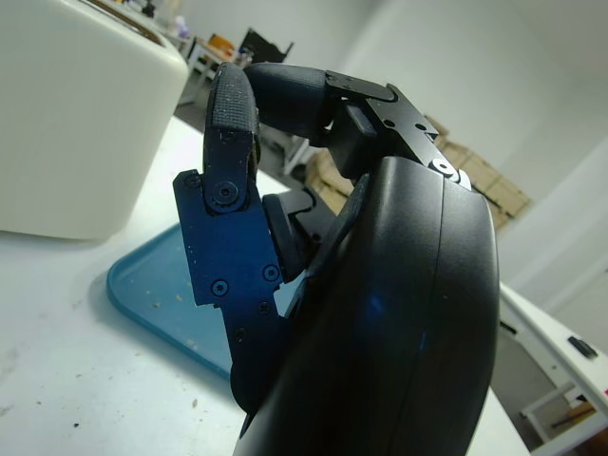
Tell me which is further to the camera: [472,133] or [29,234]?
[472,133]

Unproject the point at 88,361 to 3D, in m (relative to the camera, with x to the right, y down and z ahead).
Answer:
(-0.120, 0.079, 0.164)

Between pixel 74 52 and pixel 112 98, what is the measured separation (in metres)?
0.03

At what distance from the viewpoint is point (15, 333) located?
0.15 m

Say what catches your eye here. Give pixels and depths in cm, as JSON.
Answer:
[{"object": "toaster wall", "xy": [81, 124], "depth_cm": 18.3}, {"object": "tray", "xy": [157, 286], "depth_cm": 22.1}]

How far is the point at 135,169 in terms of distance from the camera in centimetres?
22.3

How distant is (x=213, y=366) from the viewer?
0.658 feet

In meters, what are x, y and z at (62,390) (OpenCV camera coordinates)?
(-0.123, 0.087, 0.147)

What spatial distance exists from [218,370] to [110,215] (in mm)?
148

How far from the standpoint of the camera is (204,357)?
202mm

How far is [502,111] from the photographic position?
3.02 meters

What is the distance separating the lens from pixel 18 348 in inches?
5.87

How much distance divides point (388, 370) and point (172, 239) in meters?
0.26

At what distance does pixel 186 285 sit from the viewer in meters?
0.24

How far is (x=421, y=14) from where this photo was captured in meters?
2.74

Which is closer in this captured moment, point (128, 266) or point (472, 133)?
point (128, 266)

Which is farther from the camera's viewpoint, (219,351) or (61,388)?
(219,351)

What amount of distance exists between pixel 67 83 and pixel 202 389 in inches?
8.09
